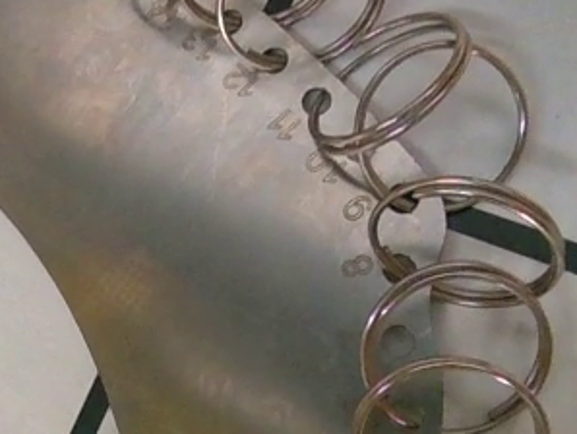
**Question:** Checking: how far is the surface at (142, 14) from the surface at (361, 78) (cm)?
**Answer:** The distance is about 3.8 cm.

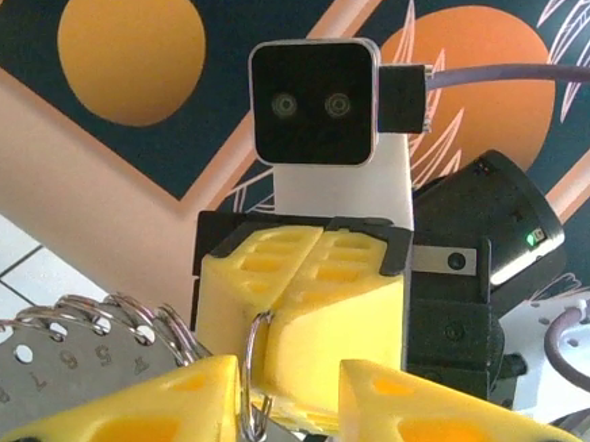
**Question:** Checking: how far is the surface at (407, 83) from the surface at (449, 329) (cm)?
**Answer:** The distance is about 8.2 cm.

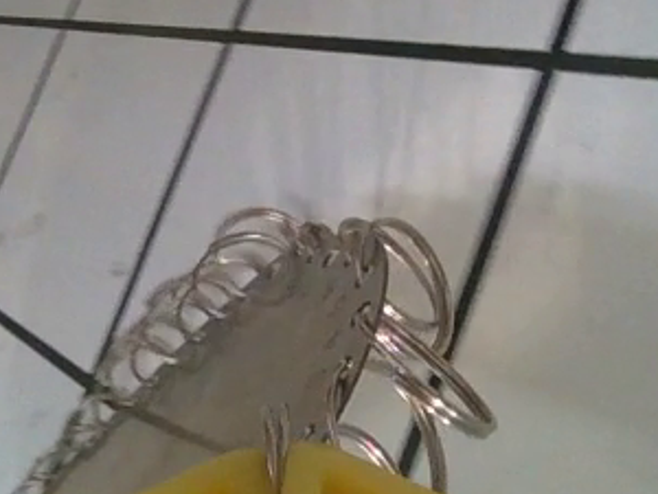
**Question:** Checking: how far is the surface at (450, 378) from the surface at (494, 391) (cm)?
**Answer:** The distance is about 0.8 cm.

